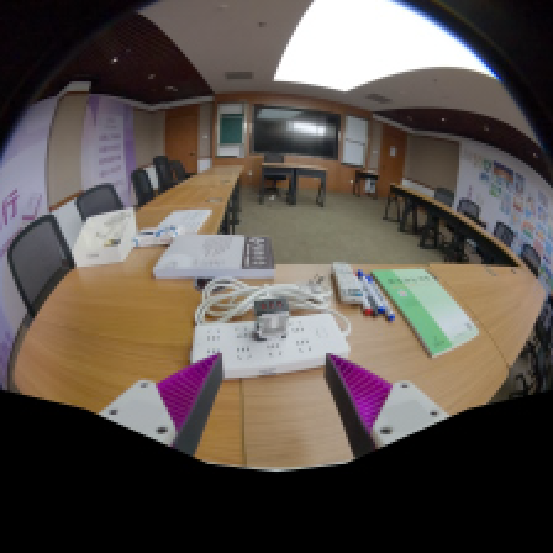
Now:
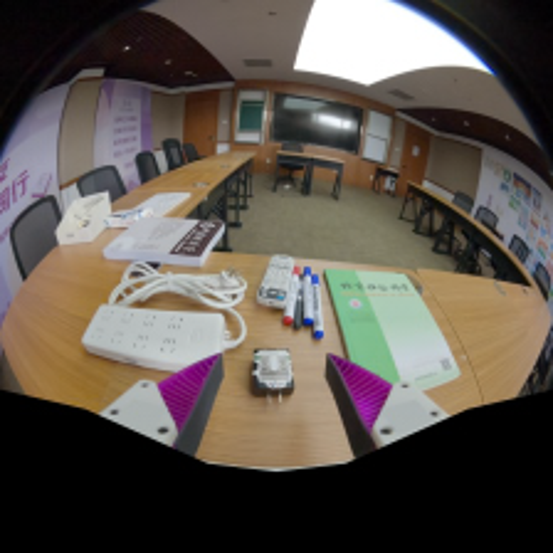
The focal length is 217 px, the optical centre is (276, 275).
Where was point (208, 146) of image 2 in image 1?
[190, 162]
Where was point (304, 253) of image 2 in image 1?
[304, 261]
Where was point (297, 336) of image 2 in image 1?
[376, 322]
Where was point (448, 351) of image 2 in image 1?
[467, 319]
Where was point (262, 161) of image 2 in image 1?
[244, 174]
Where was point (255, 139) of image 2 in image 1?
[236, 152]
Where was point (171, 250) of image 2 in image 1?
[241, 265]
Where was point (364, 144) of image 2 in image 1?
[342, 149]
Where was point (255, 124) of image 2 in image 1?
[235, 137]
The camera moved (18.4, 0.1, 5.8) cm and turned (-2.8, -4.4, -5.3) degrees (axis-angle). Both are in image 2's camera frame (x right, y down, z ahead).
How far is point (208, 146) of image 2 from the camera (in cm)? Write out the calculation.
Same point in image 1: (190, 162)
Lens distortion: too large to triangulate
Estimated depth ≈ 476.2 cm
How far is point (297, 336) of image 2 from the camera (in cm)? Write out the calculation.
Same point in image 1: (376, 322)
Lens distortion: too large to triangulate
Estimated depth ≈ 30.6 cm
